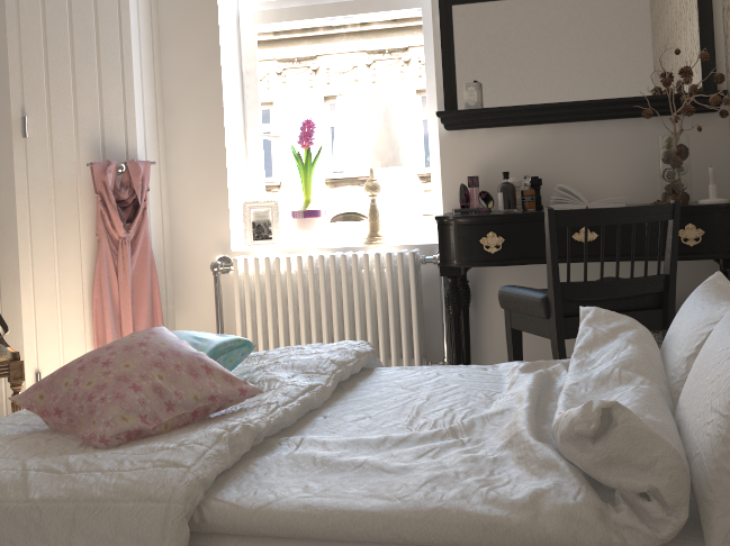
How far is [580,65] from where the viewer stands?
3959 mm

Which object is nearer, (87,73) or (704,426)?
(704,426)

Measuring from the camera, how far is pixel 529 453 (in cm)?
163

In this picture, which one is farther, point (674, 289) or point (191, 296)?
point (191, 296)

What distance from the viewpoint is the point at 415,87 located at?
4.38m

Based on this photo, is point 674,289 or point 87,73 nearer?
point 674,289

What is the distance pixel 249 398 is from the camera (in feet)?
6.69

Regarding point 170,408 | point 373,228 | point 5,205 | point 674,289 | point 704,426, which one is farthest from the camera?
point 373,228

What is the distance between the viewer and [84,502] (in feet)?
5.12

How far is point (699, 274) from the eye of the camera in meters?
3.95

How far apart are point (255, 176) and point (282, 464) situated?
2971 mm

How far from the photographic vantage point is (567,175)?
402 cm

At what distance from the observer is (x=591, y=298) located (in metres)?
3.10

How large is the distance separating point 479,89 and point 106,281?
171cm

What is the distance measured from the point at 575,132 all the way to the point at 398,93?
83 cm

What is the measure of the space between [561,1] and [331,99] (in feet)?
3.68

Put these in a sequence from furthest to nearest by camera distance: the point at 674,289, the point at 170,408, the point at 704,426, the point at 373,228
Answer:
1. the point at 373,228
2. the point at 674,289
3. the point at 170,408
4. the point at 704,426

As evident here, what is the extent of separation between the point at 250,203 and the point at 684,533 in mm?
3141

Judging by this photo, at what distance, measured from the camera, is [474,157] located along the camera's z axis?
4100mm

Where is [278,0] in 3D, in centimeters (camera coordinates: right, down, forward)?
(-40, -126, 450)

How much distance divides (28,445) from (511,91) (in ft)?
8.89

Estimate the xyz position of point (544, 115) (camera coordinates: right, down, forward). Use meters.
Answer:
(0.72, -0.63, 3.97)

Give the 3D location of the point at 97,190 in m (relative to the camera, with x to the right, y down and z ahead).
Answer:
(-1.09, -0.34, 3.98)
